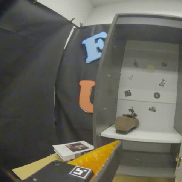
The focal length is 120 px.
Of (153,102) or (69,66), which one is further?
(69,66)

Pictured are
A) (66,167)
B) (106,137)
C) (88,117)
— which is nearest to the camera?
(66,167)

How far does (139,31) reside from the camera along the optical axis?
0.558 metres

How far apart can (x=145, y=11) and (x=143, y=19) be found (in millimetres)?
1338

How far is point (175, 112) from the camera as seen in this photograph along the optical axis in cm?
54.8

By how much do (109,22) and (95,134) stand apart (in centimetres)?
177.2

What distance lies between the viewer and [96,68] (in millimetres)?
1108

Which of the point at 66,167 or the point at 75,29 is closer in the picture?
the point at 66,167

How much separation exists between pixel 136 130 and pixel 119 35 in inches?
22.63

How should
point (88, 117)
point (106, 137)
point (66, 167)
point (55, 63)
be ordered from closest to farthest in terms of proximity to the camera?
1. point (66, 167)
2. point (106, 137)
3. point (88, 117)
4. point (55, 63)

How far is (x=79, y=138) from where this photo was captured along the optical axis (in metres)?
1.053

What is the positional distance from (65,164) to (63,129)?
1152 millimetres

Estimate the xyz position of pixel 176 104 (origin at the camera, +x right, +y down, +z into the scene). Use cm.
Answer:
(45.2, 8.2, 54.6)

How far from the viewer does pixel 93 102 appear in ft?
1.592

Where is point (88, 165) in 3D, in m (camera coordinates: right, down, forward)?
(-0.011, 0.073, 0.094)

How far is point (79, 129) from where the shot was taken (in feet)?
3.486

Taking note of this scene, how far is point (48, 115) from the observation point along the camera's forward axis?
3.759 ft

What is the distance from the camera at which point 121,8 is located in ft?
5.187

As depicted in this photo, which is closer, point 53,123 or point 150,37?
point 150,37

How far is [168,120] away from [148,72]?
346 mm

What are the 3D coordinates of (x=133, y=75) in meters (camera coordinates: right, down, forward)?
(0.247, -0.108, 0.702)

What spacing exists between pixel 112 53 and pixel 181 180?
2.258ft

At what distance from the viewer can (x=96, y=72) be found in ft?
3.595
